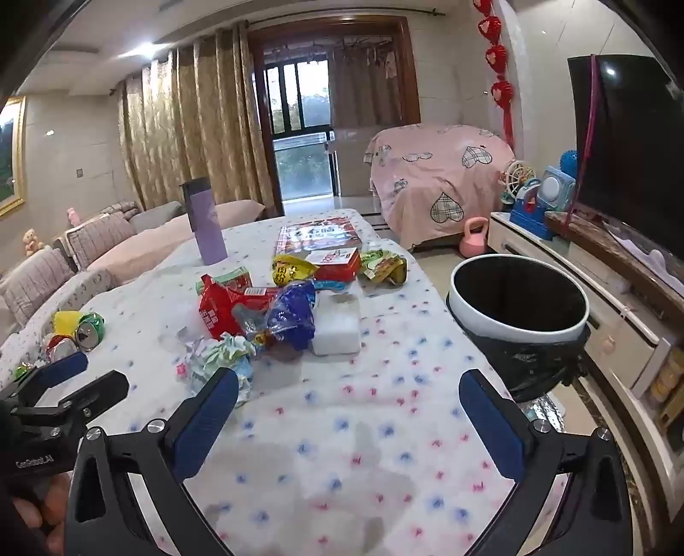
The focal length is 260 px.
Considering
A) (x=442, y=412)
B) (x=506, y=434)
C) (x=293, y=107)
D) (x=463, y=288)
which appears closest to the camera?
(x=506, y=434)

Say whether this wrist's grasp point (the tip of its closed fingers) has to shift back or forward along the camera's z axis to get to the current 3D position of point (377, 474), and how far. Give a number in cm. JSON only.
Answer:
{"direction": "forward", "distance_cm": 1.9}

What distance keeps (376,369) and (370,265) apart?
7.51 inches

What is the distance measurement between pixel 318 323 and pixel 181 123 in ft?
8.80

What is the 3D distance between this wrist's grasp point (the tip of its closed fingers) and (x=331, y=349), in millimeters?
136

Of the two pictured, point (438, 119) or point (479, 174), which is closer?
point (479, 174)

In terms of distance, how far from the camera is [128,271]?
51.85 inches

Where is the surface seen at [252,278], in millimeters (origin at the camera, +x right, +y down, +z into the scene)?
(-170, -27, 453)

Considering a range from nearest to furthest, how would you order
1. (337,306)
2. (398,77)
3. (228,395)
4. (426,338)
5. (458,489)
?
(228,395) < (458,489) < (426,338) < (337,306) < (398,77)

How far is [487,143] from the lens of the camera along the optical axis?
4.563ft

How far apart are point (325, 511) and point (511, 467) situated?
0.13 m

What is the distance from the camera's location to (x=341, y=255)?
40.3 cm

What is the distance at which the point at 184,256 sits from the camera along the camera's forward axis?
63.5cm

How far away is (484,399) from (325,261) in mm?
340

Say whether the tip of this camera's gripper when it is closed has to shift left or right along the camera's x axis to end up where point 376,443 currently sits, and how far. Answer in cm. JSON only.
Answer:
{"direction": "right", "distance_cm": 2.1}

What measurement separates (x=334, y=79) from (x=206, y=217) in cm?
354.8

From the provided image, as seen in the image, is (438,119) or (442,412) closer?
(442,412)

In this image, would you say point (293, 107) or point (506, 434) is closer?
point (506, 434)

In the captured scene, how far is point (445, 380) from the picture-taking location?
216mm

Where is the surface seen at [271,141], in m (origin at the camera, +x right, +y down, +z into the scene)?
(-0.732, -1.458, 2.150)

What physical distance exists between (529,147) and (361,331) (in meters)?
1.66

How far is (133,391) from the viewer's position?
8.46 inches

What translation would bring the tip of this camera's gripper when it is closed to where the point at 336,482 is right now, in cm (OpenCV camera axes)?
(-0.8, 9.2, 1.6)

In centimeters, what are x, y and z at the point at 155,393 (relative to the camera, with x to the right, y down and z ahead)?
(-21.0, 11.0, 21.5)

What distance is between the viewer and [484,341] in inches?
9.58

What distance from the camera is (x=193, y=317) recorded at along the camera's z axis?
1.147 feet

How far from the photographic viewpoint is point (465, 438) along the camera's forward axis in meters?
0.16
